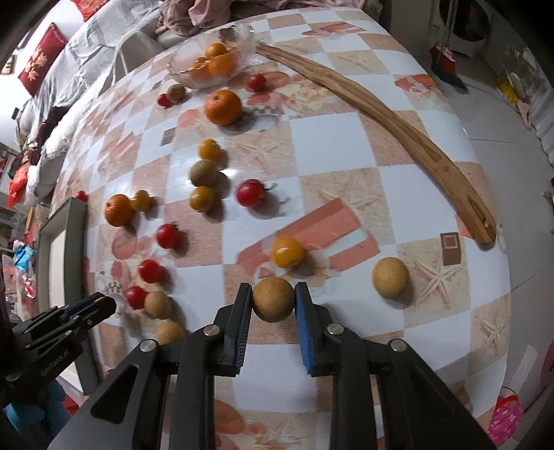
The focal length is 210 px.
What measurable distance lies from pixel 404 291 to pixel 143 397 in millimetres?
158

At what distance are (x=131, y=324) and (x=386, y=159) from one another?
289mm

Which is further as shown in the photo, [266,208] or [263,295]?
[266,208]

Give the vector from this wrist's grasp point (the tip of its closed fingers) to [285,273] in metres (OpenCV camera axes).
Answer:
(0.008, -0.010, 0.021)

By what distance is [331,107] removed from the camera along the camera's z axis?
6.77 inches

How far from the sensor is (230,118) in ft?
0.596

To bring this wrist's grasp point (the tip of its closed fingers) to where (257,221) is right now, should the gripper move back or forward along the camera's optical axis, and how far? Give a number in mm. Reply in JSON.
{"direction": "forward", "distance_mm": 35}

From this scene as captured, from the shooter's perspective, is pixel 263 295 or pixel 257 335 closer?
pixel 263 295

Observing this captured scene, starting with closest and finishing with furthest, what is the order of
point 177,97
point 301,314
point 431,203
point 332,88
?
point 301,314, point 431,203, point 332,88, point 177,97

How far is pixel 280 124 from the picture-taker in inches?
7.08

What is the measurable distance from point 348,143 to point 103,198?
1.018ft

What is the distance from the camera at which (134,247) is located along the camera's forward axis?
7.55 inches

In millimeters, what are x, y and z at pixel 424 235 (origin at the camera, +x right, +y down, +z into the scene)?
(115, -1, 130)

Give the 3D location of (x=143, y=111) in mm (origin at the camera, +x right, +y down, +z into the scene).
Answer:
(-205, -199, 251)

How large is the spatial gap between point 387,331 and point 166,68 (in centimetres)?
51.8

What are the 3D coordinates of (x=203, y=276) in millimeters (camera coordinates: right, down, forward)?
(-56, 33, 165)

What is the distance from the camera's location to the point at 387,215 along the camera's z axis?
141 mm

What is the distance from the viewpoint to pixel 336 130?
165mm

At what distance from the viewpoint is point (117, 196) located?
7.21 inches

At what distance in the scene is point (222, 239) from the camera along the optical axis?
0.168 m

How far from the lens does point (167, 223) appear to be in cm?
18.6

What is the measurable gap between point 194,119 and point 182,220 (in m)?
0.126

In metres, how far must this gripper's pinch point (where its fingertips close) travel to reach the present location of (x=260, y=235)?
0.050

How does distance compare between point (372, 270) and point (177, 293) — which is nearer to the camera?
point (372, 270)

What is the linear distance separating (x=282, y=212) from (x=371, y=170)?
0.079m

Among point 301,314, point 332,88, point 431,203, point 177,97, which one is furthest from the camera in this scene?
point 177,97

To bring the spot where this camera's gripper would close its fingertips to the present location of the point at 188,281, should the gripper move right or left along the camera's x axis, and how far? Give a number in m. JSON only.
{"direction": "left", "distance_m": 0.072}
